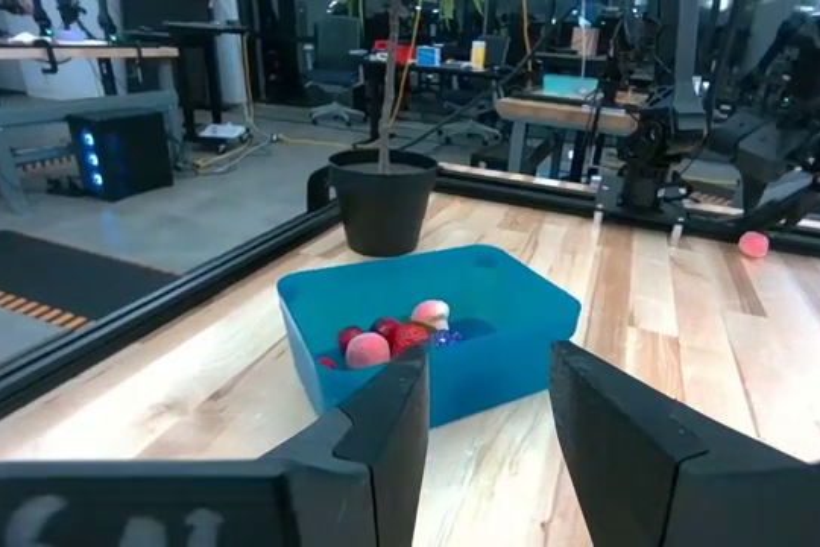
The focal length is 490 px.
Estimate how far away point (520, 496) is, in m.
0.278
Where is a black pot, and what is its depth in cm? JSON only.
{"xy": [383, 199], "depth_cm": 51.6}
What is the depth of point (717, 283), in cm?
56.3
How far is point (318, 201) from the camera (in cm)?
71.0
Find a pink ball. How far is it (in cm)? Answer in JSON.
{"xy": [372, 350], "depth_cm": 34.4}
